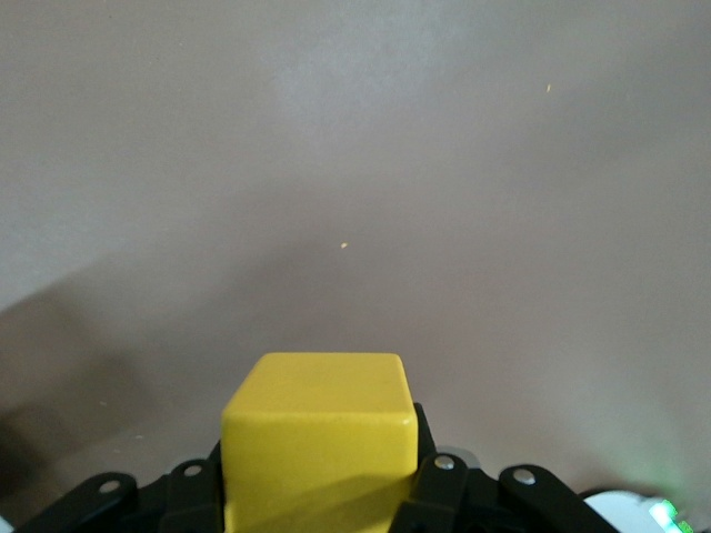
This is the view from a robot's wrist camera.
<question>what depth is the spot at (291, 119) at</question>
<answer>~389 millimetres</answer>
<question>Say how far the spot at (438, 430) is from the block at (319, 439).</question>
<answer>~438 millimetres</answer>
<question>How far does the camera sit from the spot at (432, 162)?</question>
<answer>~410 millimetres</answer>
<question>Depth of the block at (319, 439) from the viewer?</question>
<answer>~105 millimetres</answer>
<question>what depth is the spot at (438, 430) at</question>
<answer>~503 millimetres</answer>
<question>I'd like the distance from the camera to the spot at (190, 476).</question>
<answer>~110 millimetres</answer>
